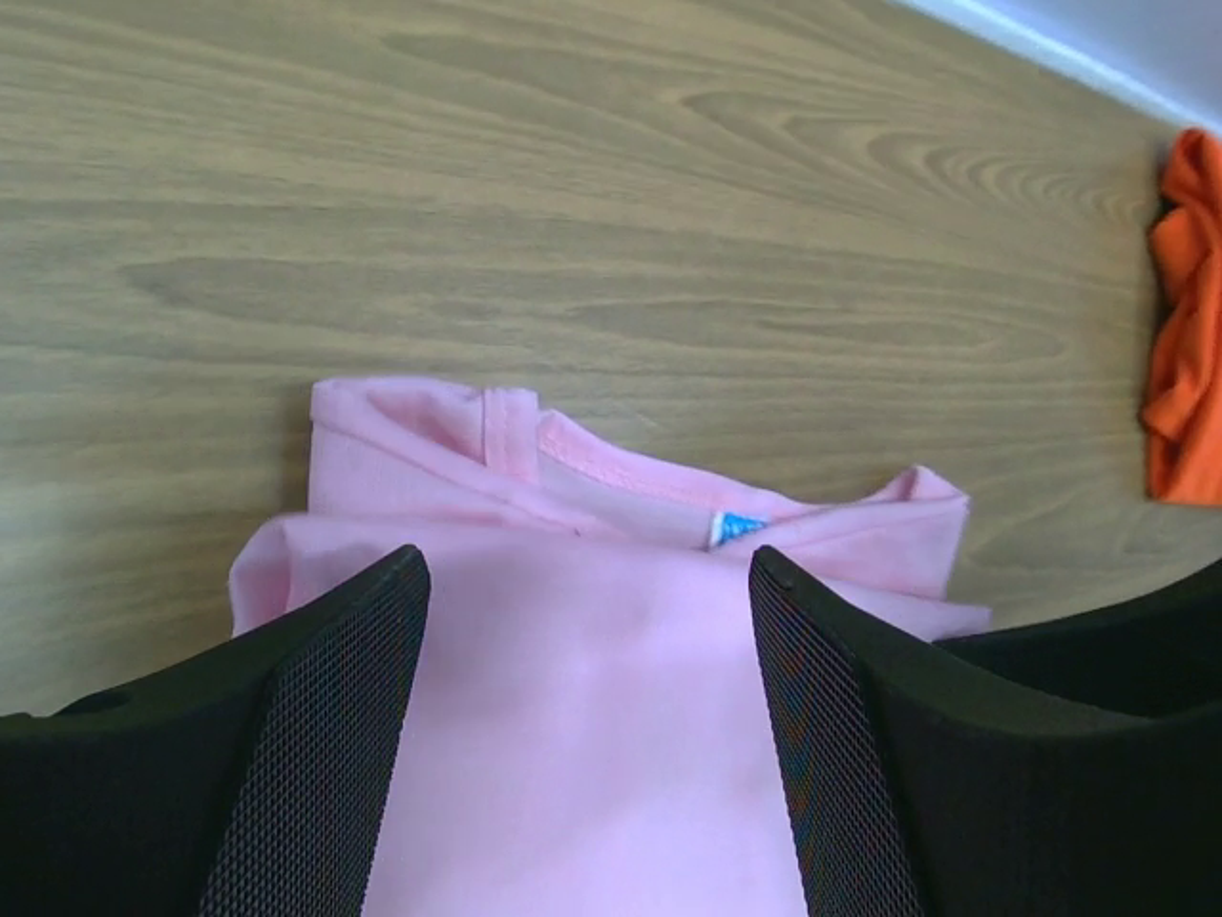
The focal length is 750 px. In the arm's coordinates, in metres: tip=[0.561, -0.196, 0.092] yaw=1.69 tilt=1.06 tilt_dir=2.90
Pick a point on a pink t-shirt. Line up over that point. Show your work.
Pink t-shirt: pixel (587, 772)
Where the gripper would land: (508, 556)
Gap right in the image ≈ 0.023 m
Gap up in the image ≈ -0.055 m
Image right, in the arm's axes = (cos(yaw), sin(yaw)) = (cos(1.69), sin(1.69)) = (-0.119, 0.993)
Image up, in the arm's axes = (-sin(yaw), cos(yaw)) = (-0.993, -0.119)
Move = gap right × image right + gap up × image up = 0.023 × (-0.119, 0.993) + (-0.055) × (-0.993, -0.119) = (0.052, 0.029) m
Target = tip + move = (0.561, -0.196) + (0.052, 0.029) = (0.613, -0.167) m
Length of the move = √(0.052² + 0.029²) = 0.060 m
Already lined up (within 0.02 m)? 0.060 ≥ 0.02, so no
